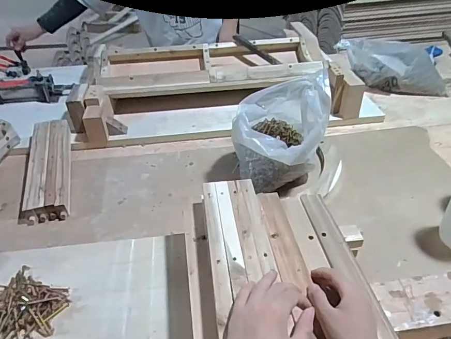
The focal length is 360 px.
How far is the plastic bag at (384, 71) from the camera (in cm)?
123.7
